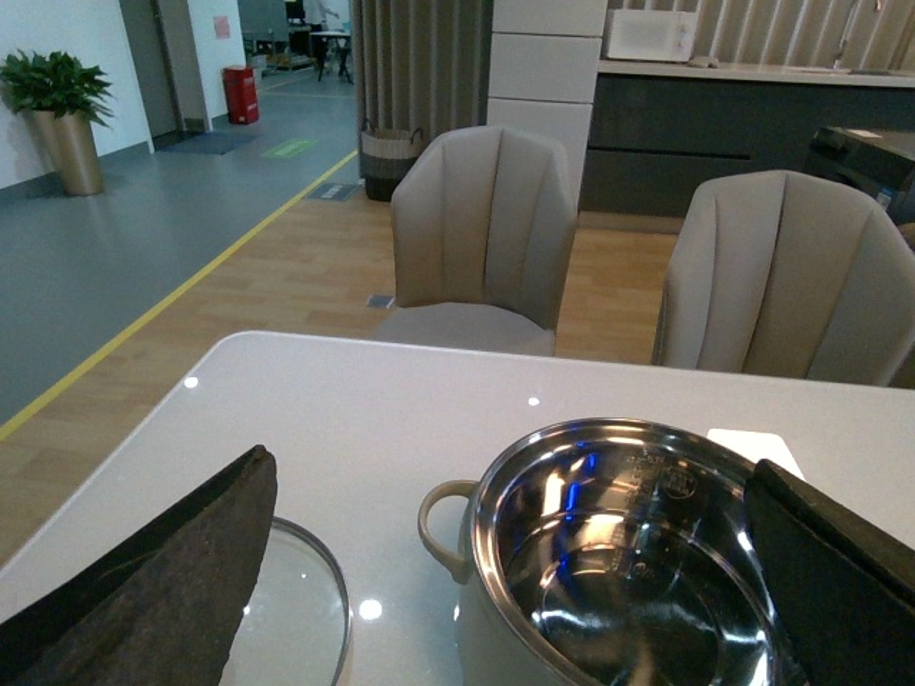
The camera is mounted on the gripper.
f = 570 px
Viewed through the wrist-mounted camera, the pot @ (605, 565) is displaced vertically from the gripper's boresight by 305 mm down.
Relative to my fingers, the pot @ (605, 565) is on my right.
Along where the gripper points, the separation between its tips and the pot @ (605, 565) is 231 mm.
